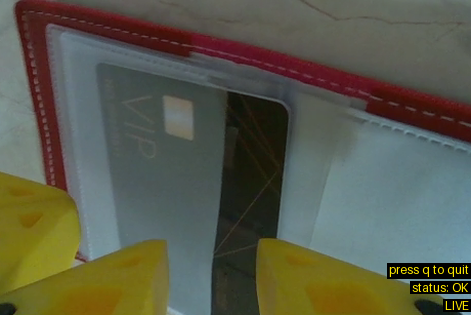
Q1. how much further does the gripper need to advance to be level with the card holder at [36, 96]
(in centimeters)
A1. 5.4

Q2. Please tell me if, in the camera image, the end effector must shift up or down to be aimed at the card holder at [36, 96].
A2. up

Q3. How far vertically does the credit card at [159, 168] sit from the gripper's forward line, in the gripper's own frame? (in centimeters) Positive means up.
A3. +0.5

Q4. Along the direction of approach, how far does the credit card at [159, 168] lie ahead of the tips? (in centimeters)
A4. 2.9

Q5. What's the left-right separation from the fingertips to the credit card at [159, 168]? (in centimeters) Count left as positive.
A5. +1.5

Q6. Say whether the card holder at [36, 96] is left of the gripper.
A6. yes

